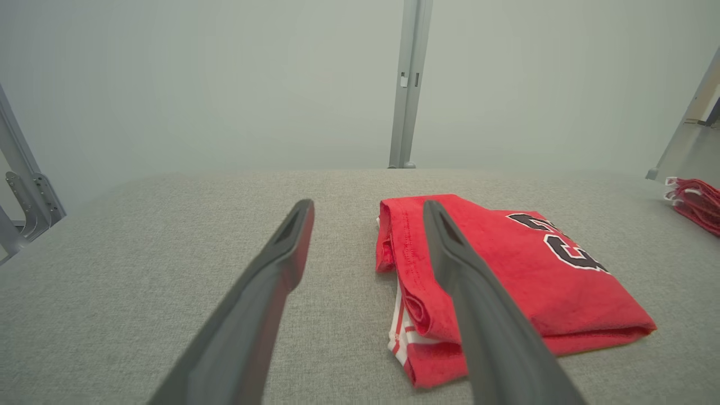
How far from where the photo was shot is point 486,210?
0.933 ft

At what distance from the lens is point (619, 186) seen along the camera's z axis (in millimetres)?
482

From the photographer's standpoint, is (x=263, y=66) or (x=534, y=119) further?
(x=534, y=119)

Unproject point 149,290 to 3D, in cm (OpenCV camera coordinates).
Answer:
(-19.1, 8.8, 24.0)

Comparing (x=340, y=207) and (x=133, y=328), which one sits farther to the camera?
(x=340, y=207)

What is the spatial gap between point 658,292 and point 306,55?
29.24 inches

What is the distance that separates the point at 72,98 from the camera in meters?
0.638

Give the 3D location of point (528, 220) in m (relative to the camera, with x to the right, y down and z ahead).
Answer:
(0.183, 0.029, 0.295)

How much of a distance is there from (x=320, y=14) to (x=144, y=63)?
1.423 feet

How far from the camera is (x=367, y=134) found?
78.6 cm

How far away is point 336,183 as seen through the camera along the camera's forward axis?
427 millimetres

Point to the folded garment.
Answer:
(506,281)

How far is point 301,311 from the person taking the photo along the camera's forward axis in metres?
0.229

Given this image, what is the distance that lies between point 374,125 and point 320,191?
429 millimetres

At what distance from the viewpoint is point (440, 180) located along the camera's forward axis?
1.488 ft

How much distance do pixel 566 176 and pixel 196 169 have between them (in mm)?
893

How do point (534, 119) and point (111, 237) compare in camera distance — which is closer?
point (111, 237)

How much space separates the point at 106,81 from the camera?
0.633 meters
